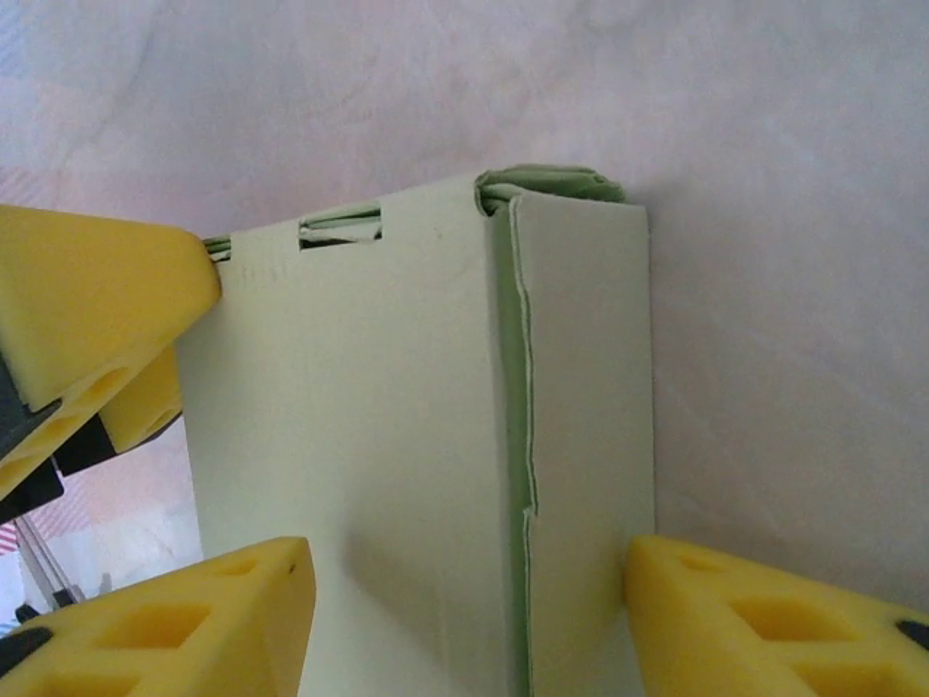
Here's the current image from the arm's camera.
How far does the box at <365, 437> lie from the point of view of this shot?
(A) 1.7 in
(B) 3.4 in
=> (B)
Operator check: the box at <365, 437> left or right of TCP?
(A) left
(B) right
=> (A)
